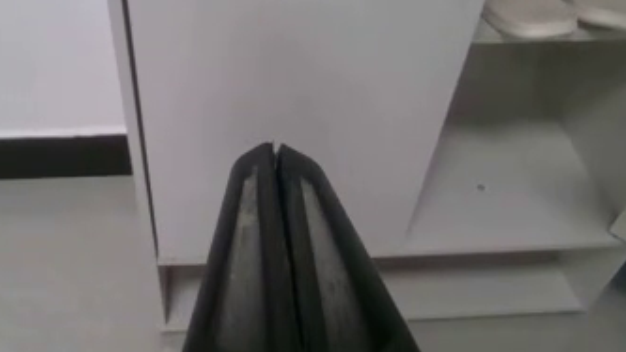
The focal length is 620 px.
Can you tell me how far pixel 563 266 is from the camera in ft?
2.554

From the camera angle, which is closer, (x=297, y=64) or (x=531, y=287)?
(x=297, y=64)

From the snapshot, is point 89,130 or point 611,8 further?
point 89,130

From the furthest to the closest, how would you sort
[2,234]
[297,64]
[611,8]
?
1. [2,234]
2. [611,8]
3. [297,64]

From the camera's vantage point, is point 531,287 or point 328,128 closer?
point 328,128

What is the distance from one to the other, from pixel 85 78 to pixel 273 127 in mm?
338

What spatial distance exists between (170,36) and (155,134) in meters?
0.084

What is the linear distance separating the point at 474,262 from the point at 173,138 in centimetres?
45.4

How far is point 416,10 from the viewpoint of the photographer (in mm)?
420

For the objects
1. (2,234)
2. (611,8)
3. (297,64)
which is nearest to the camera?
(297,64)

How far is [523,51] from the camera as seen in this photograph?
77.1cm

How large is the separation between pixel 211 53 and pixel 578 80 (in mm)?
477

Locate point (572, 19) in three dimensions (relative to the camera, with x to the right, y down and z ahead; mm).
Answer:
(211, -129, 539)

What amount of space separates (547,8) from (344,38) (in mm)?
220

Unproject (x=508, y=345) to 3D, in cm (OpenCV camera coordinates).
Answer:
(21.9, 19.3, 72.4)

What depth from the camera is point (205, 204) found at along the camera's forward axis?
1.678ft

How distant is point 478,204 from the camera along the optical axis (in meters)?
0.665

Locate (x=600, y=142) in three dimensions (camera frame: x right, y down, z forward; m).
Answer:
(0.299, -0.035, 0.689)

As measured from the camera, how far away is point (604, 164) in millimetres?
683

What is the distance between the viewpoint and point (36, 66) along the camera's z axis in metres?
0.673

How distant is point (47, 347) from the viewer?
0.628 meters

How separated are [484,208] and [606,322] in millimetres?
241

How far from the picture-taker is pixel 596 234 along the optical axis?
25.66 inches
